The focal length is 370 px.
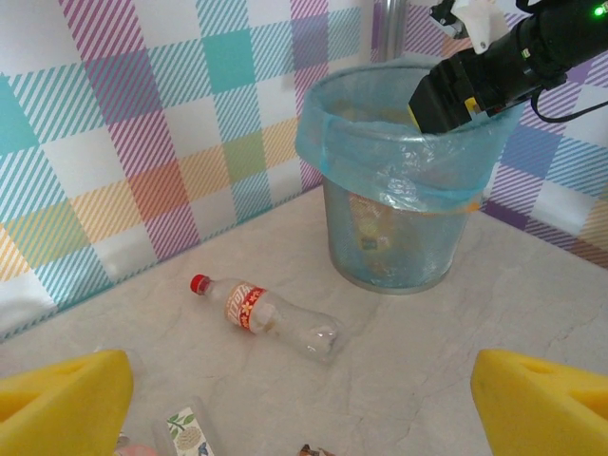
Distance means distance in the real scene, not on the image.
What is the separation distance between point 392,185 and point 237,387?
32.0 cm

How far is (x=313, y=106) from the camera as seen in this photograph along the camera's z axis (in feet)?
1.57

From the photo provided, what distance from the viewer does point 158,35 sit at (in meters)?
0.53

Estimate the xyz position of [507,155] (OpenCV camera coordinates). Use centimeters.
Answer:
(41.3, -14.6, 73.1)

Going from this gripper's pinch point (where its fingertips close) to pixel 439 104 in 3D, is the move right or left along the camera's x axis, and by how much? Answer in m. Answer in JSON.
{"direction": "right", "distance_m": 0.138}

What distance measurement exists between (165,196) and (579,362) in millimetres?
663

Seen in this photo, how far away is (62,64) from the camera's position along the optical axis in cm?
47.1

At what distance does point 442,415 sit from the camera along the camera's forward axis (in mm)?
437

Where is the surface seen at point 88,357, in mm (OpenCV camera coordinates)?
(-48, 29, 84)

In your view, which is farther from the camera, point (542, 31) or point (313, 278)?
point (313, 278)

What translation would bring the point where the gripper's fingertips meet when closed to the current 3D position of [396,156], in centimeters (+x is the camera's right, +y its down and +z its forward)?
(10.9, -11.7, 32.4)

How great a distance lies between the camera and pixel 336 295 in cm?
59.3

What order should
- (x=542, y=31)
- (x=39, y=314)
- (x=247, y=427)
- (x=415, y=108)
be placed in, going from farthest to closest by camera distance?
(x=39, y=314) > (x=247, y=427) > (x=415, y=108) > (x=542, y=31)

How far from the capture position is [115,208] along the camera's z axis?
60.3 centimetres

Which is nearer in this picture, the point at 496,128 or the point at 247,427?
the point at 496,128

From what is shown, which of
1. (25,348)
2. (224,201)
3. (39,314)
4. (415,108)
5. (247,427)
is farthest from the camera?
(224,201)

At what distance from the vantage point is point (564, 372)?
76mm

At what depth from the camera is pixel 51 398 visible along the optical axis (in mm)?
66

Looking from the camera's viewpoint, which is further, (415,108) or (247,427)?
(247,427)

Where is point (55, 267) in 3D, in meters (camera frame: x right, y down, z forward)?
(-0.383, 0.060, 0.582)

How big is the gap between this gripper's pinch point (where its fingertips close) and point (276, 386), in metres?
0.42

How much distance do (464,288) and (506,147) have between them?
0.32m

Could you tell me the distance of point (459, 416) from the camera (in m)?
0.43

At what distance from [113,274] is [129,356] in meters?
0.19

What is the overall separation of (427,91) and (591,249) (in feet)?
1.78

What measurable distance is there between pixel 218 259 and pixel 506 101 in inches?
19.79

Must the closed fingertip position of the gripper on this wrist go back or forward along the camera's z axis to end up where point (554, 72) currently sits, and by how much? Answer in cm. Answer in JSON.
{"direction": "forward", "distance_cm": 21.9}
